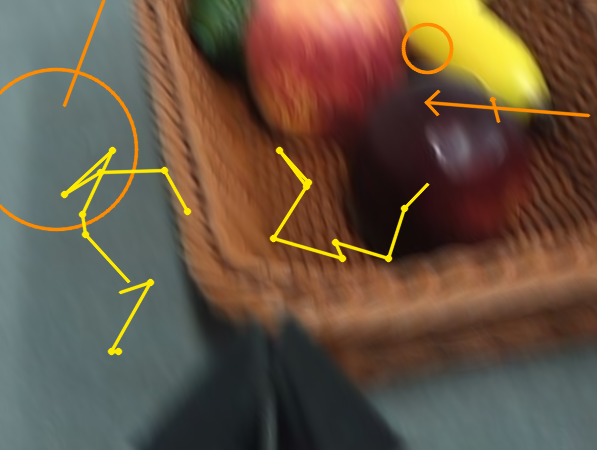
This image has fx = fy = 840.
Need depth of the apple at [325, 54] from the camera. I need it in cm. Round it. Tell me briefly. Approximately 33 centimeters.
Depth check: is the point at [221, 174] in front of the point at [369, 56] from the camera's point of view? Yes.
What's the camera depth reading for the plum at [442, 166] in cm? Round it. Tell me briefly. Estimated at 27 centimeters.
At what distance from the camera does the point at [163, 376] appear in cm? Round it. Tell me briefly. It's 28 centimeters away.
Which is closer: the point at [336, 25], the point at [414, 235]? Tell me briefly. The point at [414, 235] is nearer the lens.
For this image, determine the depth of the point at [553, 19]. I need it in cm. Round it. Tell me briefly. I'd say 37 centimeters.
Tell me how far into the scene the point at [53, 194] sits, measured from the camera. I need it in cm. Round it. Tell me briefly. About 36 centimeters from the camera.
